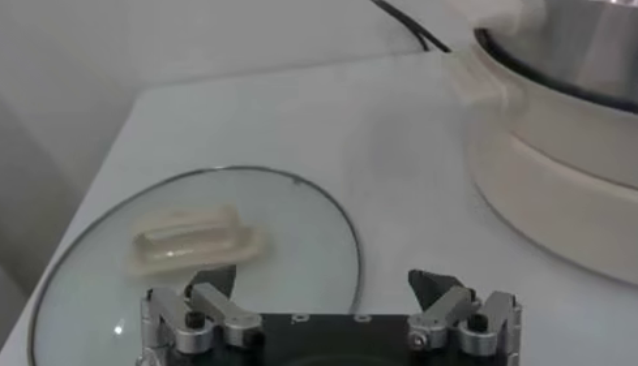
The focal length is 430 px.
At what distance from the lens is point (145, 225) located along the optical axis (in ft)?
1.131

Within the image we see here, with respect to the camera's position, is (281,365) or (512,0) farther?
(512,0)

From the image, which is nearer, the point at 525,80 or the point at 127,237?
the point at 525,80

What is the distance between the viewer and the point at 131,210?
1.469ft

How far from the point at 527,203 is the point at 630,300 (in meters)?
0.098

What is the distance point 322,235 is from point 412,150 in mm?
160

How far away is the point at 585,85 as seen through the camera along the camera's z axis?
27.0 cm

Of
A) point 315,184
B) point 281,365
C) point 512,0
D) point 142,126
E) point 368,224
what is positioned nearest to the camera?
point 281,365

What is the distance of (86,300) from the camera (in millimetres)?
365

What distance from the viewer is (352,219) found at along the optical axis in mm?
417

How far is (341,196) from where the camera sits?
44.4 cm

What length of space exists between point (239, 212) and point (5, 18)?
47.6 cm

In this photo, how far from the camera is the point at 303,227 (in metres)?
0.408

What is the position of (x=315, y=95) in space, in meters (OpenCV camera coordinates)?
(-0.006, -0.123, 0.603)

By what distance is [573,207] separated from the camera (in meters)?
0.320

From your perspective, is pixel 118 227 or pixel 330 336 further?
pixel 118 227

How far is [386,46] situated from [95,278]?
51.8cm

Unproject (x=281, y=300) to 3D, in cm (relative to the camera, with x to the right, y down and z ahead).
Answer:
(-3.1, 9.5, 35.0)

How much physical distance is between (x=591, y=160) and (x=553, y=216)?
60 millimetres

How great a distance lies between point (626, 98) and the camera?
10.05 inches

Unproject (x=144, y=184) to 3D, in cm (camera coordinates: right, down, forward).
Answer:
(-20.4, 0.1, 49.0)

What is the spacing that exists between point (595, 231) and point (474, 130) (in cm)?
13.7

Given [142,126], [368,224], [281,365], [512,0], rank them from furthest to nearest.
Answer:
[142,126]
[368,224]
[512,0]
[281,365]
